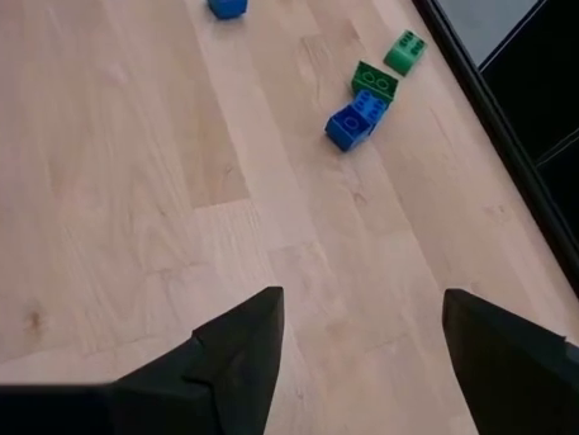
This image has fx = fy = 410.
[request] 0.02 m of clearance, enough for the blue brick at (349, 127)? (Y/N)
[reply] N.
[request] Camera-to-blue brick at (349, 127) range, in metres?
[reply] 0.387
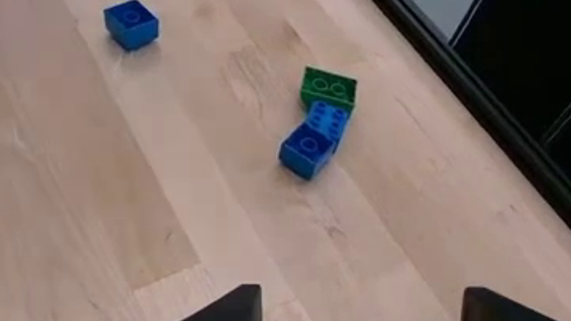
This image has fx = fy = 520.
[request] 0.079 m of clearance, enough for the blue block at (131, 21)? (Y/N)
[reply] Y.
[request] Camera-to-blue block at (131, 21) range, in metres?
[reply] 0.427
